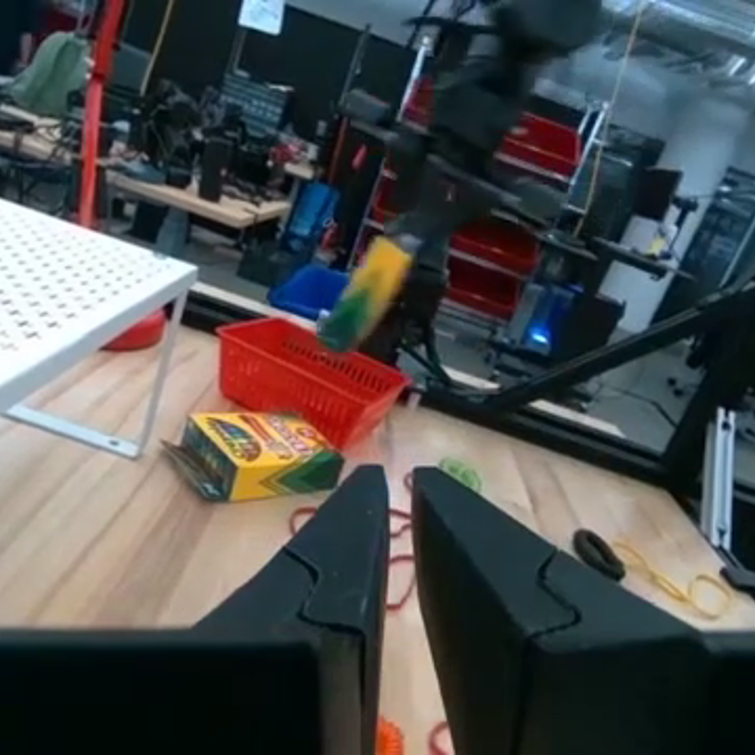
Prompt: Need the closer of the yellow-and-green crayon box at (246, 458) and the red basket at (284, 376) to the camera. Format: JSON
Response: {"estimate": "yellow-and-green crayon box"}

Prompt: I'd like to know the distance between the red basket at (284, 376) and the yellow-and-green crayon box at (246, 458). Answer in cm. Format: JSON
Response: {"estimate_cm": 11.7}

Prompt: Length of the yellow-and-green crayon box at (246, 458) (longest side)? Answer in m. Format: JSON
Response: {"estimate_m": 0.122}

